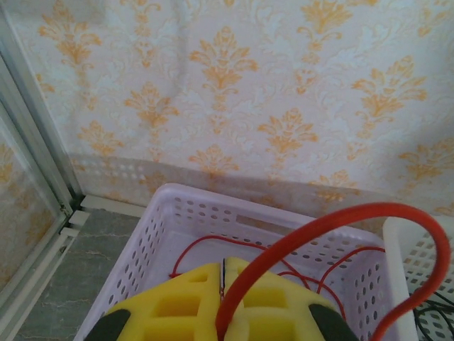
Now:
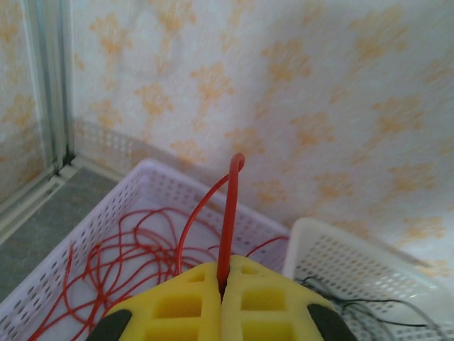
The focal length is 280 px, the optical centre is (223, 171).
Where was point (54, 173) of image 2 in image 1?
[65, 223]
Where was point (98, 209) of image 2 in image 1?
[114, 277]
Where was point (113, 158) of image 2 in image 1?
[126, 188]
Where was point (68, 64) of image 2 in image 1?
[33, 90]
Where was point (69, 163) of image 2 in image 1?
[79, 207]
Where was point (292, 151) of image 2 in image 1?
[360, 128]
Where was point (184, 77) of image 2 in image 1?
[182, 64]
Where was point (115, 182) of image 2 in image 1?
[136, 218]
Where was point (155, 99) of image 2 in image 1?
[153, 105]
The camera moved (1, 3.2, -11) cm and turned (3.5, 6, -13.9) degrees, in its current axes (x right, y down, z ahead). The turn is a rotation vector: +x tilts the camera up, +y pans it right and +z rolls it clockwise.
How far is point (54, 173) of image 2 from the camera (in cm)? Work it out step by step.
Same point in image 1: (65, 223)
Lens distortion: small
Without the rotation = (65, 223) rotated by (-3.5, -6, 13.9) degrees = (11, 198)
Disparity in x = 11 - 54 = -43 px
Pixels from centre = 11 - 223 = -212 px
Depth = (focal length × move right - pixels from centre × move ahead) / disparity = (280 × 1 - (-212) × (-11)) / (-43) = (280 - 2332) / (-43) = -2052 / (-43) = 47.7 cm
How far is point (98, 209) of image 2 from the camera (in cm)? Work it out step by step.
Same point in image 1: (114, 277)
Lens distortion: small
Without the rotation = (114, 277) rotated by (-3.5, -6, 13.9) degrees = (49, 268)
Disparity in y = 268 - 209 = 59 px
Pixels from centre = 268 - 171 = 97 px
Depth = (focal length × move down - pixels from centre × move ahead) / disparity = (280 × 3.2 - 97 × (-11)) / 59 = (896 - (-1067)) / 59 = 1963 / 59 = 33.3 cm
